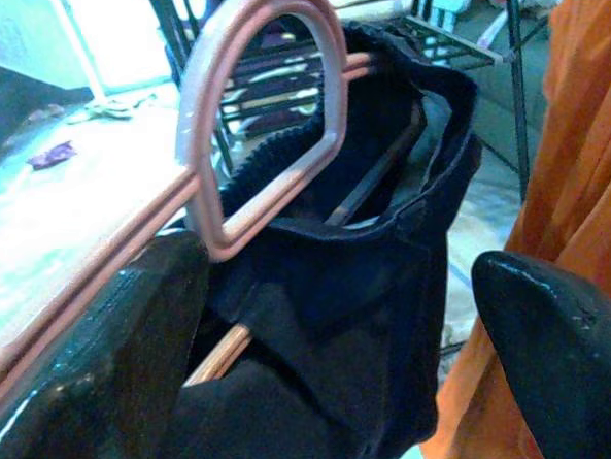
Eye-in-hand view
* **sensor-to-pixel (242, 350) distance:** 0.165 m
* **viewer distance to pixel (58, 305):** 0.097 m
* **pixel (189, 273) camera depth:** 0.086 m
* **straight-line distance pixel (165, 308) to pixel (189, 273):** 0.013 m
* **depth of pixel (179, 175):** 0.132 m
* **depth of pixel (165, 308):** 0.074 m
